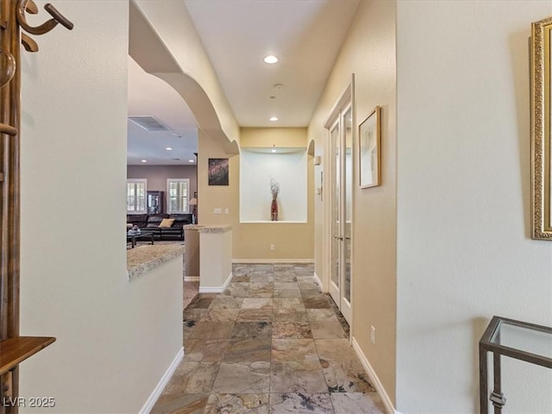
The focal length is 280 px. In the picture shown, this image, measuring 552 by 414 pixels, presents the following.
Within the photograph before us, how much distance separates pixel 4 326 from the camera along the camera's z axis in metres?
0.69

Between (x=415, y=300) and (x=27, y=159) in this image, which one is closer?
(x=27, y=159)

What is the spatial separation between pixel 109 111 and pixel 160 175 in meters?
11.0

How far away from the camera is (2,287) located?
679mm

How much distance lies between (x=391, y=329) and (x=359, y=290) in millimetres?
638

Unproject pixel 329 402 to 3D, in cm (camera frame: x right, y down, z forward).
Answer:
(34, 122, 176)

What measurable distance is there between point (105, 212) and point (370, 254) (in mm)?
1631

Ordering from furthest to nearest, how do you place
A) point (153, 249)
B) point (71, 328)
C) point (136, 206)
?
point (136, 206), point (153, 249), point (71, 328)

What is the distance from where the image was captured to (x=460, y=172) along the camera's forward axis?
1473mm

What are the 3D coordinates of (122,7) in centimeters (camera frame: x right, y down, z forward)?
(-74, -96, 134)

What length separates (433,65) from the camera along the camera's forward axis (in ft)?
4.96

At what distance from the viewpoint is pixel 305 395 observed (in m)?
1.82

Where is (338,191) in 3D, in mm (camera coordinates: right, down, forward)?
(793, -202, 3555)

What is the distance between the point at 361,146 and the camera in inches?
85.8

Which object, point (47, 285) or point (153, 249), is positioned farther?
point (153, 249)

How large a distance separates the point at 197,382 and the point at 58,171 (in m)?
1.68

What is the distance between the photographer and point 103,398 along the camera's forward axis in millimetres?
1202

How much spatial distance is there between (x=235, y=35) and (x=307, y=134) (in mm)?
3402

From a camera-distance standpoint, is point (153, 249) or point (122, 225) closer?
point (122, 225)

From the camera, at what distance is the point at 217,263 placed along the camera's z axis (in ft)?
13.5

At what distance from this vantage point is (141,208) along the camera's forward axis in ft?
37.7

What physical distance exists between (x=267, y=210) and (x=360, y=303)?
15.4 ft

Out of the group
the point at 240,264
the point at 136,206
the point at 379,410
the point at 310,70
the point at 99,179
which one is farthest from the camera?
the point at 136,206
